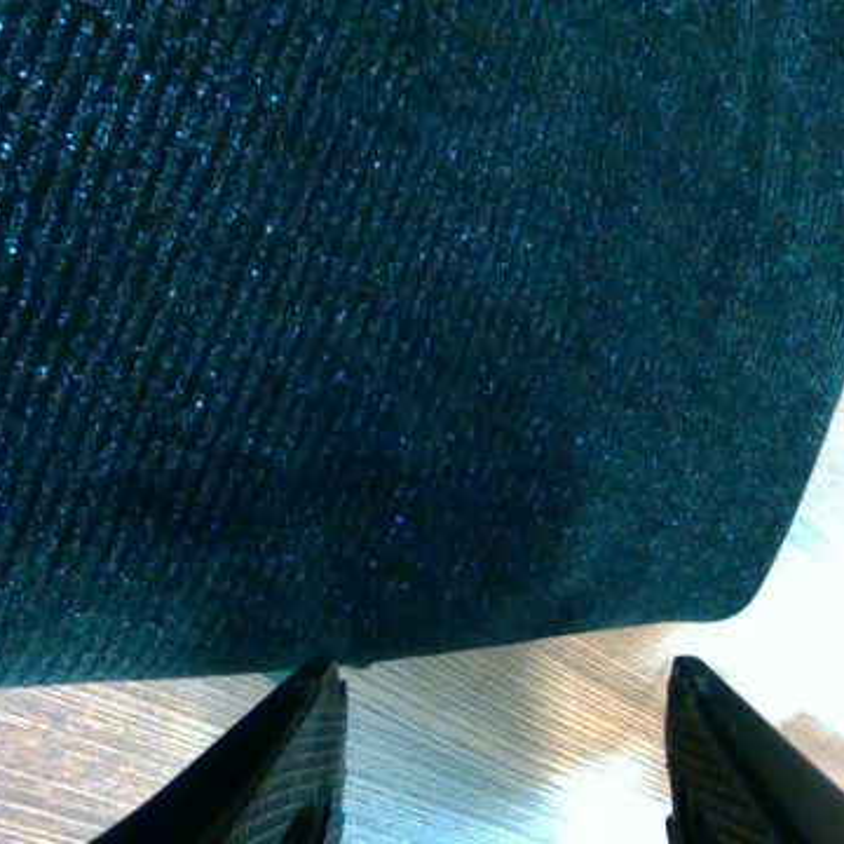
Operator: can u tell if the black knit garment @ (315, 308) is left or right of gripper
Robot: left
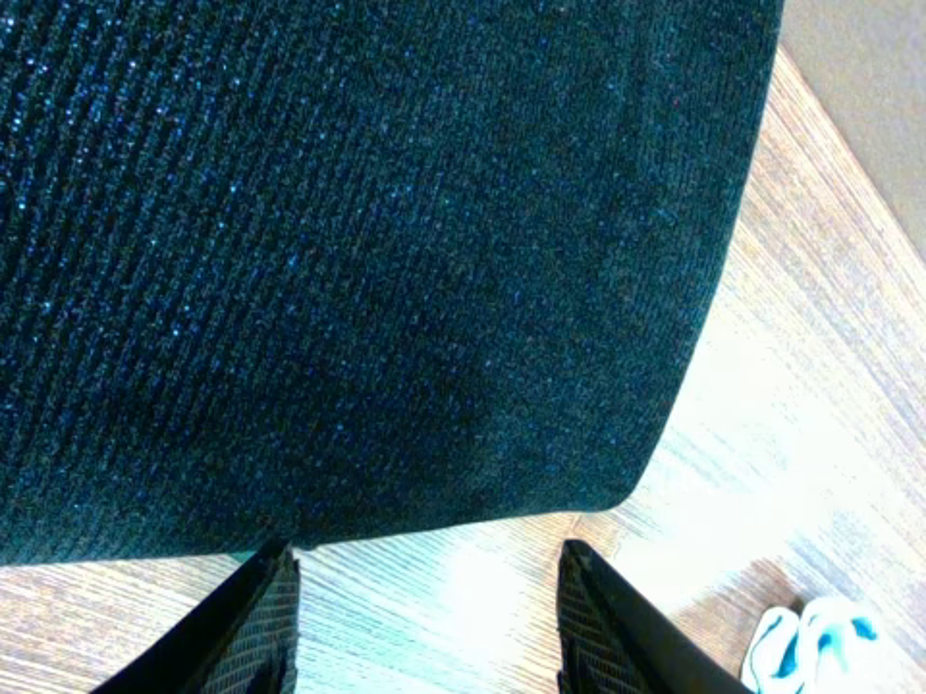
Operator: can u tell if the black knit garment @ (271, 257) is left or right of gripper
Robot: left
